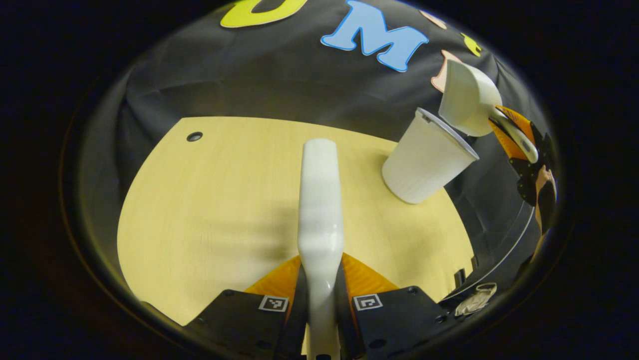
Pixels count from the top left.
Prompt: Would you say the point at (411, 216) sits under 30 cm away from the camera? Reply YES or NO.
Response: NO

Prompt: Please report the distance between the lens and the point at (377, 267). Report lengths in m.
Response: Approx. 0.252 m

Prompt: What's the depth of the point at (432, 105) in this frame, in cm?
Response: Approx. 47.7 cm

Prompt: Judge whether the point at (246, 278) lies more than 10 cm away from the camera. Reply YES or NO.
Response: YES

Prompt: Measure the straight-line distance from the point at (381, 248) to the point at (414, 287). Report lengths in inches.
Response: Approx. 9.7 in

